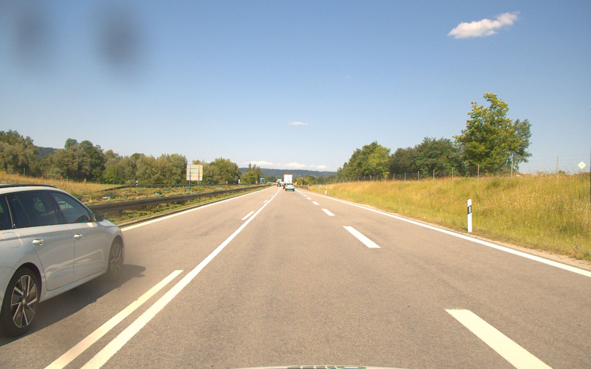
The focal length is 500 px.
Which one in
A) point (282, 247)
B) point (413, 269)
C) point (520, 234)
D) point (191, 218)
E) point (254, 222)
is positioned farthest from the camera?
point (191, 218)

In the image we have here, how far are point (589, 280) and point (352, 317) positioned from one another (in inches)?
185

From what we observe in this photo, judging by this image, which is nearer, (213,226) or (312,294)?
(312,294)

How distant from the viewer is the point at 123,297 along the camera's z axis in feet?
22.0

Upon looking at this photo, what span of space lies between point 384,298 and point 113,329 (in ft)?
11.3

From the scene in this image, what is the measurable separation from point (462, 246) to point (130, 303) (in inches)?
339

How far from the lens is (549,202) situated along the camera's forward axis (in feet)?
63.0

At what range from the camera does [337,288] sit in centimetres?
725

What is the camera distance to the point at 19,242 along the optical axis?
194 inches

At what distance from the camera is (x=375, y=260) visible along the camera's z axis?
10.0m

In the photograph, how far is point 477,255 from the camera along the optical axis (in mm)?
10822

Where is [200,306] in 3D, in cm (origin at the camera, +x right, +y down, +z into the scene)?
(-125, 150, 626)

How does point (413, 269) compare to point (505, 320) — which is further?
point (413, 269)

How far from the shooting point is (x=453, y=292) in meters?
6.99

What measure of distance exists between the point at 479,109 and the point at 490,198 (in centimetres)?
1778

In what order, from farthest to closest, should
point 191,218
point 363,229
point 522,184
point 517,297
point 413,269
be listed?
point 522,184
point 191,218
point 363,229
point 413,269
point 517,297

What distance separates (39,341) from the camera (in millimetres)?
4875

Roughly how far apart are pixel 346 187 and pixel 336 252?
65706 mm

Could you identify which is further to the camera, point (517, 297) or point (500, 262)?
point (500, 262)

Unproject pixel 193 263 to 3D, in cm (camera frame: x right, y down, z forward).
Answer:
(-202, 148, 941)

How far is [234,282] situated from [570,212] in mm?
14685

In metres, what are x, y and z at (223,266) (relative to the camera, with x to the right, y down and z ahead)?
(-1.39, 1.47, 9.02)

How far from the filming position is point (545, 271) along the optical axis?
889 centimetres
